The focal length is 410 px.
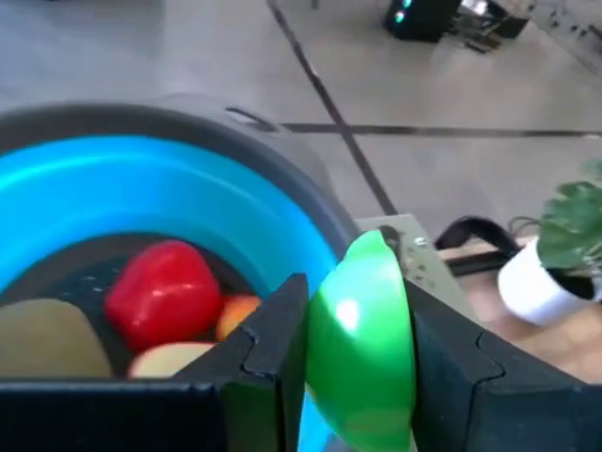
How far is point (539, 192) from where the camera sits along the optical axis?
8.133 ft

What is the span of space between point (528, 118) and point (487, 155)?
0.874 metres

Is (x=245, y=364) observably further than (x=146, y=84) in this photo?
No

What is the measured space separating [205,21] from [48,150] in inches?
107.27

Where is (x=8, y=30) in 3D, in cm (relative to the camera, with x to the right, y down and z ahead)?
(-136.3, -90.8, 189.9)

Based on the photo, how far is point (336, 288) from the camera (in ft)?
0.306

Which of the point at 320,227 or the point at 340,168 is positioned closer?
the point at 320,227

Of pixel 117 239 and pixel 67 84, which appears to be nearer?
pixel 117 239

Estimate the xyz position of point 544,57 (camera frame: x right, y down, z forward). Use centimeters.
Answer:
(257.5, -178.1, 420.7)

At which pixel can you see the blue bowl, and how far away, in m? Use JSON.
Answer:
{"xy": [54, 188], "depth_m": 0.195}

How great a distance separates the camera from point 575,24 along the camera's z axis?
4.568 m

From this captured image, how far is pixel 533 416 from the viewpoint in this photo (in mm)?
45

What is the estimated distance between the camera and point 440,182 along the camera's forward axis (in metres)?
2.238

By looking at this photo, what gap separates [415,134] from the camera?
247.3 centimetres

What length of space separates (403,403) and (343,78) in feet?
9.095

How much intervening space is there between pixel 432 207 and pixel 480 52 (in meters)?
2.499

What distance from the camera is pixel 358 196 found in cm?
196.0

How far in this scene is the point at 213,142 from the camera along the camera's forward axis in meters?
0.214
